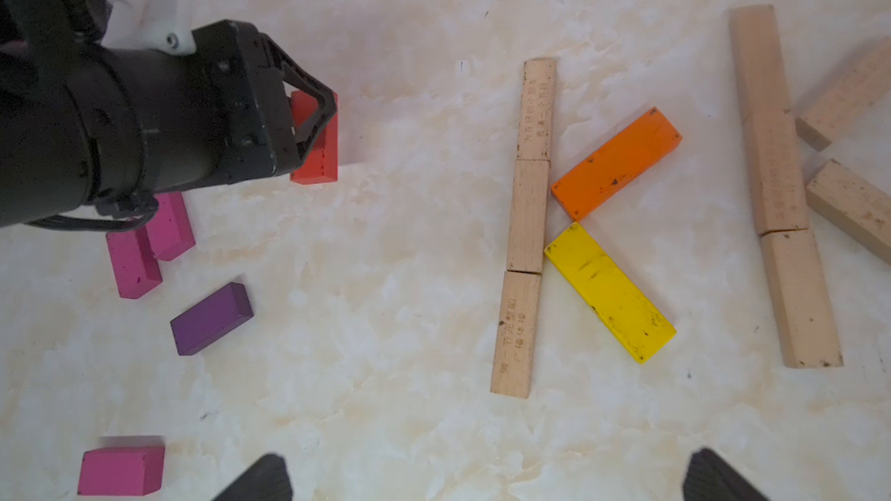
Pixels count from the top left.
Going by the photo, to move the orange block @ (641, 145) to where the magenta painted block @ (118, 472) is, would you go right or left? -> Left
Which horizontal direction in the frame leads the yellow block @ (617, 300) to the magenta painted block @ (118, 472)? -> Left
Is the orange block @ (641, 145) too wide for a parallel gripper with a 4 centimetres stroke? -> No
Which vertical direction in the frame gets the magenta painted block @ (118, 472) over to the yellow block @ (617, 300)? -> Up
